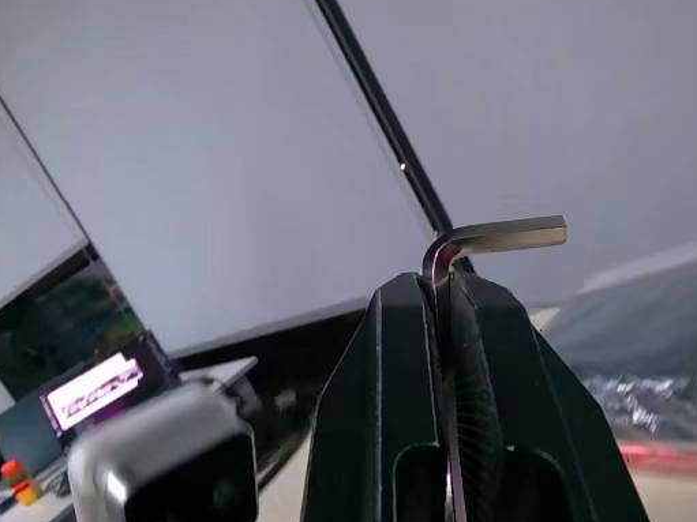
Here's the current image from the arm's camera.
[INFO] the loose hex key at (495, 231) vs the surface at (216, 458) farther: surface at (216, 458)
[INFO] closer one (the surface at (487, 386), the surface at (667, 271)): surface at (487, 386)
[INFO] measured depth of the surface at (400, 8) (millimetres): 867
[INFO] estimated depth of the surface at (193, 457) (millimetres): 150
